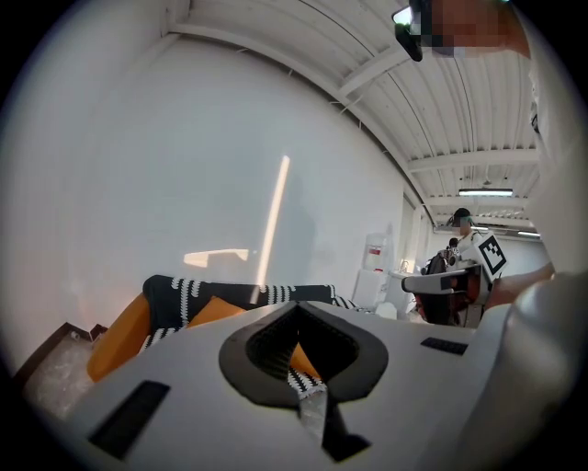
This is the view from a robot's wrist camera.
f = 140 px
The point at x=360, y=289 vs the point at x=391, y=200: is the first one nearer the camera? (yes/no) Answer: Yes
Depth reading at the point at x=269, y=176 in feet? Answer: 3.3
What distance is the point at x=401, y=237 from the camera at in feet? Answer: 8.9
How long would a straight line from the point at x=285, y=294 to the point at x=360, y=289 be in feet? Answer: 3.4
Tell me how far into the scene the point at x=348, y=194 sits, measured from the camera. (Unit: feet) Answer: 4.8
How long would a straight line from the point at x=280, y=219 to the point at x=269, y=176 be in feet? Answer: 1.1
